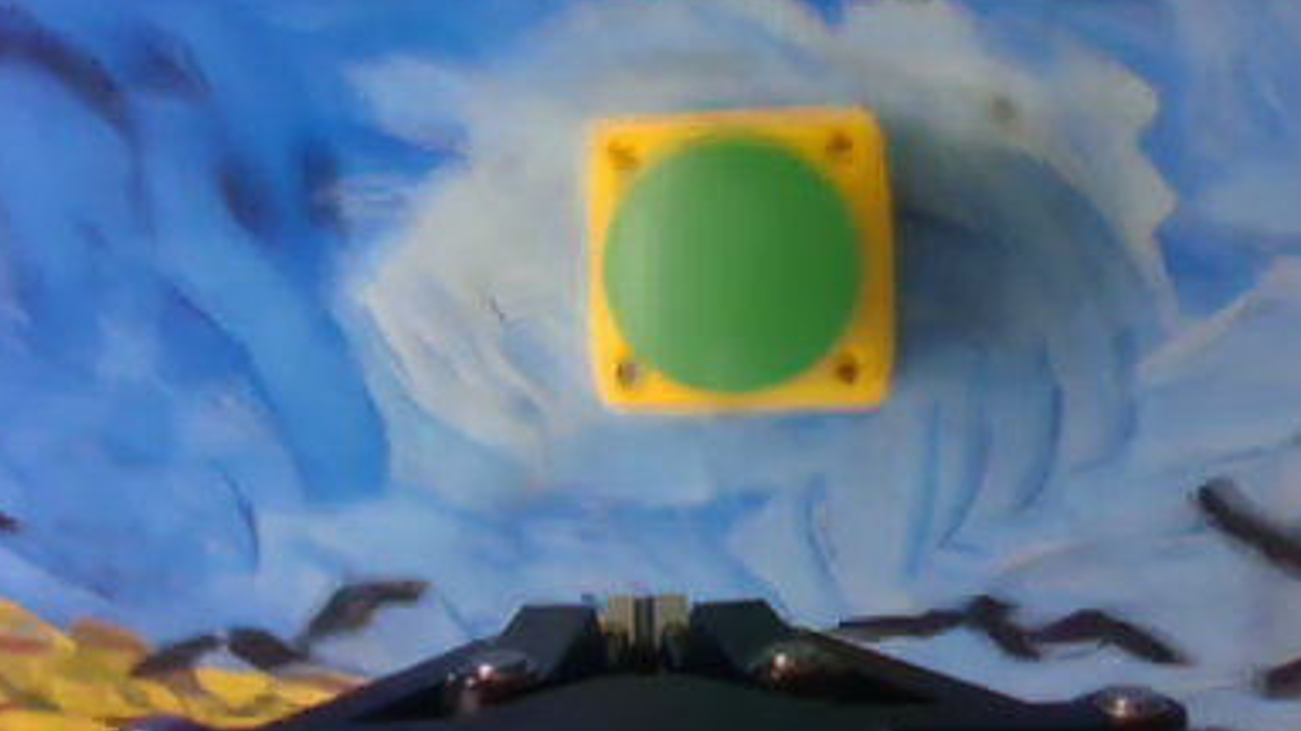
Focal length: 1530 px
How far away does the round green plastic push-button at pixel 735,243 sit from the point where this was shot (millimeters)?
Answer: 341 millimeters
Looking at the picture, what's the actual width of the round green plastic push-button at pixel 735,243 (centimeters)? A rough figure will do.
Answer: 6 centimeters
